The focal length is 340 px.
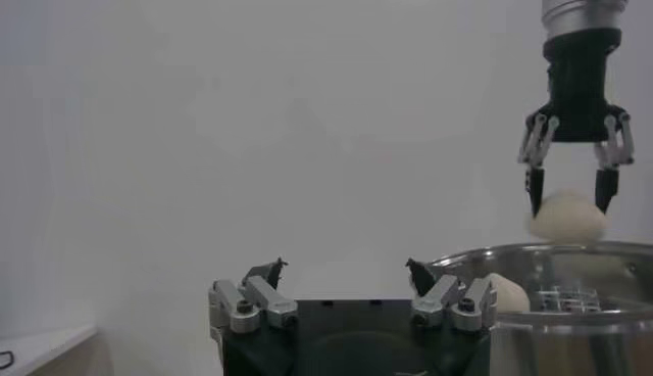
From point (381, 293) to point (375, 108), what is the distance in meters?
0.387

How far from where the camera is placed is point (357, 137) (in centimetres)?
69.3

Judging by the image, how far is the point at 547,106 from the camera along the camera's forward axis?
0.381 meters

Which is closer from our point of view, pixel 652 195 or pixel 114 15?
pixel 114 15

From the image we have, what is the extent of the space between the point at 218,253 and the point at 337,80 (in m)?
0.426

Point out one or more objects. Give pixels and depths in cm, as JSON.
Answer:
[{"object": "bun", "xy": [566, 218], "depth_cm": 36.6}]

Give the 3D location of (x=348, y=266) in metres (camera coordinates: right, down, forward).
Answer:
(0.046, 0.152, 0.706)

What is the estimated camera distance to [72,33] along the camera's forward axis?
25.36 inches

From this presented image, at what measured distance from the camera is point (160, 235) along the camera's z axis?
67.7 cm

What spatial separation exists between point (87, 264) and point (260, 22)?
23.38 inches

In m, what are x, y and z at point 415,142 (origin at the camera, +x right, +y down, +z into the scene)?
(0.187, -0.107, 0.706)

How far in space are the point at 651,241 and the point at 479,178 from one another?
0.446 m

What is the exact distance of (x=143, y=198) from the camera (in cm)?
67.1

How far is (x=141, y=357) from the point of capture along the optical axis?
691mm

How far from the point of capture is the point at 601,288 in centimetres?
45.6

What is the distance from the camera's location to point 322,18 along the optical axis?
0.668 m
